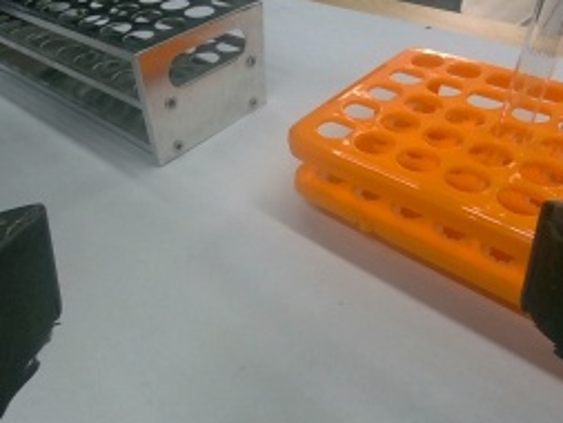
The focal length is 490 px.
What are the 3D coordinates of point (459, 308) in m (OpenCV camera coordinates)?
(0.078, 0.043, 0.216)

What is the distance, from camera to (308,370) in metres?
0.19

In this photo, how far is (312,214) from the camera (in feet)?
0.87

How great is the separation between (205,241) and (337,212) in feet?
0.23

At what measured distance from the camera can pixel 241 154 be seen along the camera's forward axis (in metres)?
0.31

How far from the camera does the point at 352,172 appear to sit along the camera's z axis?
223 millimetres

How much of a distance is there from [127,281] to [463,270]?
0.506ft

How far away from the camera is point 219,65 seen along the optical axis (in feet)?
1.00

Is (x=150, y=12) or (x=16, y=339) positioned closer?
(x=16, y=339)

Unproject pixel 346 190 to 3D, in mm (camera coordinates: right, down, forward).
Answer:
(31, -10, 238)

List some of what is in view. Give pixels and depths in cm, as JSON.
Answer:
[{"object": "metal rack", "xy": [119, 47], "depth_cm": 26.5}, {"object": "orange rack", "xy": [497, 168], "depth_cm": 20.9}]

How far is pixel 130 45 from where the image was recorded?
0.27m

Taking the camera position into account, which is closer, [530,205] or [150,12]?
[530,205]

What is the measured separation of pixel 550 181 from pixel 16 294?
8.16 inches

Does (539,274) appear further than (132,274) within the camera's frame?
No

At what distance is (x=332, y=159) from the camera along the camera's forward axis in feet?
0.74

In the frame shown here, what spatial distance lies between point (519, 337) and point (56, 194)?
10.05 inches

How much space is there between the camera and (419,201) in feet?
0.67
